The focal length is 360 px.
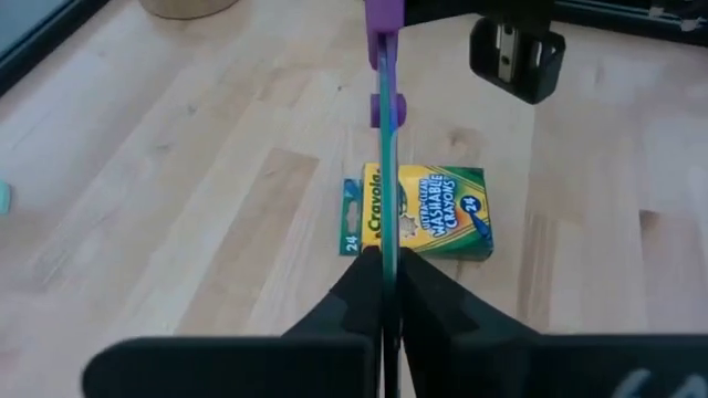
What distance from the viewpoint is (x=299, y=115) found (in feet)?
1.18

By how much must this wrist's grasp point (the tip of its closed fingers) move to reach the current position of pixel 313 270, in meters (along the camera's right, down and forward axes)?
(-0.044, 0.034, 0.170)

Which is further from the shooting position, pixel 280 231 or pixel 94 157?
pixel 94 157

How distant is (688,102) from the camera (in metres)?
0.37

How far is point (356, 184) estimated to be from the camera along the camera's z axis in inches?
12.46

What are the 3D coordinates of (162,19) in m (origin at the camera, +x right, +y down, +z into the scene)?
(-0.239, -0.225, 0.435)

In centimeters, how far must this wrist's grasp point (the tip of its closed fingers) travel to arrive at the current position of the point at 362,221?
16.1

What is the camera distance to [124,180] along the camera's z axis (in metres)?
0.32

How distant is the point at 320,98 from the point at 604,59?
1.060ft

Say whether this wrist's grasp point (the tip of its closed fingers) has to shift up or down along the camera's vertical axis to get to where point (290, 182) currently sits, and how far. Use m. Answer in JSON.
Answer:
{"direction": "up", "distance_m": 0.036}

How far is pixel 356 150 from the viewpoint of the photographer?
336 mm

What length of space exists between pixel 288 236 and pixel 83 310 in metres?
0.16

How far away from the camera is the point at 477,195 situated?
278 millimetres

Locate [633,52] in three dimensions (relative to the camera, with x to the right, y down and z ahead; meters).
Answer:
(0.316, -0.171, 0.404)

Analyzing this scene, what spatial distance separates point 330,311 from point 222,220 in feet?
0.84

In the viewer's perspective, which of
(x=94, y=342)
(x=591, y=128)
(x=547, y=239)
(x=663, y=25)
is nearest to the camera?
(x=94, y=342)

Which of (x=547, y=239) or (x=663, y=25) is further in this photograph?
(x=663, y=25)

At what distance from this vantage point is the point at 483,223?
268 millimetres

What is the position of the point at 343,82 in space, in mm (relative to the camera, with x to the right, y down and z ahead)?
(-14, -128, 381)

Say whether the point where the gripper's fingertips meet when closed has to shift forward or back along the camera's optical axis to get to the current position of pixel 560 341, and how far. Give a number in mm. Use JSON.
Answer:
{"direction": "back", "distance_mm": 74}

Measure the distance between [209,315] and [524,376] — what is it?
265 millimetres

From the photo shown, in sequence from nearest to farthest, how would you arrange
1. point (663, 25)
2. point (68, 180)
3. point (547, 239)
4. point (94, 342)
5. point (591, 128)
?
point (94, 342) < point (547, 239) < point (68, 180) < point (591, 128) < point (663, 25)

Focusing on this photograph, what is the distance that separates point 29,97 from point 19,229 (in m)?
0.16

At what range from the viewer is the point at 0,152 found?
0.34m

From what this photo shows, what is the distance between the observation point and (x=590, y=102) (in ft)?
1.20

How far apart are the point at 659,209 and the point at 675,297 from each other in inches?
3.10

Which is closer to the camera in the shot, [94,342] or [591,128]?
[94,342]
